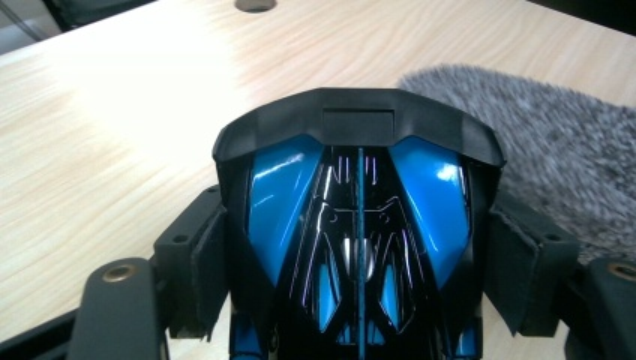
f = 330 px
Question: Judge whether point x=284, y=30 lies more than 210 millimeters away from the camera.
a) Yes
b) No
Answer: a)

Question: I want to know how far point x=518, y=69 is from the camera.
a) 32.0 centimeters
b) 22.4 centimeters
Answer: a)

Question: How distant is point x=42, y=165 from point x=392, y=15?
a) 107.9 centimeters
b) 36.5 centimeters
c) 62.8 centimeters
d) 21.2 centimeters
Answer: b)

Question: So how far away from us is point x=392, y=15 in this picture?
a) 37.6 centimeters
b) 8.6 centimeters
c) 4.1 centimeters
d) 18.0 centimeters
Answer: a)

